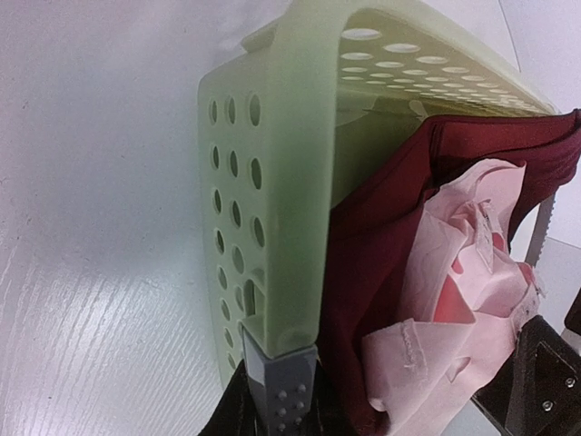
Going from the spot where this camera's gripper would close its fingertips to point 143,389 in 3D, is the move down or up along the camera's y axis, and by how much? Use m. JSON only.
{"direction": "down", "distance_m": 0.038}

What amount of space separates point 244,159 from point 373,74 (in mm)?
74

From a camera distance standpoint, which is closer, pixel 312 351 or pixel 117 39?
pixel 312 351

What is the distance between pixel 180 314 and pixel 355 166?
0.116 metres

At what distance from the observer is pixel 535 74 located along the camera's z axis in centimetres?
33.7

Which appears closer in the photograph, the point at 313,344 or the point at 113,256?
the point at 313,344

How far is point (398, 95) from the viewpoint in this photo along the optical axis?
6.38 inches

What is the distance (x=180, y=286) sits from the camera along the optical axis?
0.428 feet

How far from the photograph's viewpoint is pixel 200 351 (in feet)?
0.476

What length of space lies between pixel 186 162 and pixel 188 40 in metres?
0.049

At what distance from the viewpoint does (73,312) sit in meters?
0.105

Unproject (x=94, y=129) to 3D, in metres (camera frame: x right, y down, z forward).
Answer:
(-0.068, -0.030, 0.096)

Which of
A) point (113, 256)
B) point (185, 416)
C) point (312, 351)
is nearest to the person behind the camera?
point (312, 351)

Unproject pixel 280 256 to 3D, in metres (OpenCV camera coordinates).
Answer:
(-0.001, 0.008, 0.054)

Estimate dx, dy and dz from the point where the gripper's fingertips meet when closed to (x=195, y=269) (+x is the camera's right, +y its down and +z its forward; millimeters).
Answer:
(-38, -28, 40)

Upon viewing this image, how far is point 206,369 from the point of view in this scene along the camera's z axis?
0.150 m

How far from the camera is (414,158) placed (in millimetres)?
154

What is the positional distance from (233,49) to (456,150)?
0.461ft

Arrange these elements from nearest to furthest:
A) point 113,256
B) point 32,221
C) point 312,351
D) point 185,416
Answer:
point 312,351 < point 32,221 < point 113,256 < point 185,416

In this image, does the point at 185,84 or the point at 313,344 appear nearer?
the point at 313,344

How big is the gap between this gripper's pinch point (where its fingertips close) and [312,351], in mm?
39

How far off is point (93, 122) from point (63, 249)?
50 millimetres

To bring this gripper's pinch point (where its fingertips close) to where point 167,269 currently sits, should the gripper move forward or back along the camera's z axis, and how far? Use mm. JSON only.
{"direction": "forward", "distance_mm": 32}

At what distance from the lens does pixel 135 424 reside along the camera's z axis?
0.436 ft

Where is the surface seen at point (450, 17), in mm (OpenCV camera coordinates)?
(137, -160, 193)

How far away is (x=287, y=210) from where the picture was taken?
5.2 cm
